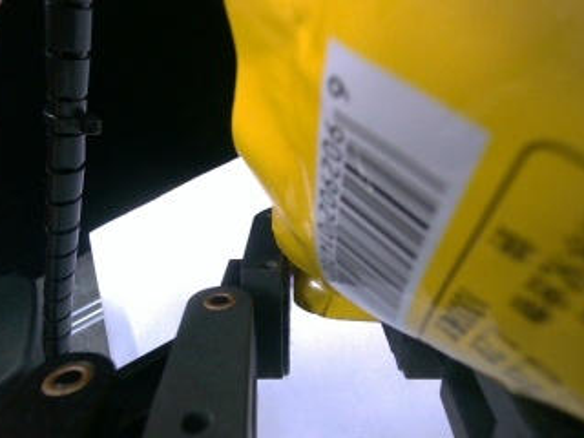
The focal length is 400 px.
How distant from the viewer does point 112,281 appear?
11.70 inches

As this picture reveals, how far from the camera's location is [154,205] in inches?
13.71

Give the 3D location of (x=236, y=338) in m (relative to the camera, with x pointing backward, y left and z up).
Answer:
(-0.063, 0.009, -0.019)

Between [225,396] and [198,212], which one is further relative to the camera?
[198,212]

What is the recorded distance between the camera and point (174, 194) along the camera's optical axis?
352 millimetres

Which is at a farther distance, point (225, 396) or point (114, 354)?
point (114, 354)

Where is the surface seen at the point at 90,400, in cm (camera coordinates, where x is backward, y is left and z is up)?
(-5.4, 2.7, -2.5)

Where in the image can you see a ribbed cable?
(64, 183)

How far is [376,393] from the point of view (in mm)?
197

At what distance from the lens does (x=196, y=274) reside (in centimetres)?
28.2

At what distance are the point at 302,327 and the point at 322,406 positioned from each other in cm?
4.6

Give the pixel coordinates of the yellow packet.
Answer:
[499,117]

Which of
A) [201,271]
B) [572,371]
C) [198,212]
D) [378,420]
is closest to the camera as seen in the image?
[572,371]

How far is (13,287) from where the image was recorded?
9.14 inches

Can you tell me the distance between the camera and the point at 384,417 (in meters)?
0.19

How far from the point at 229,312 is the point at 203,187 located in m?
0.29

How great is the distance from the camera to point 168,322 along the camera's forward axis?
0.853ft

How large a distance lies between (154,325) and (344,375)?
0.13 meters
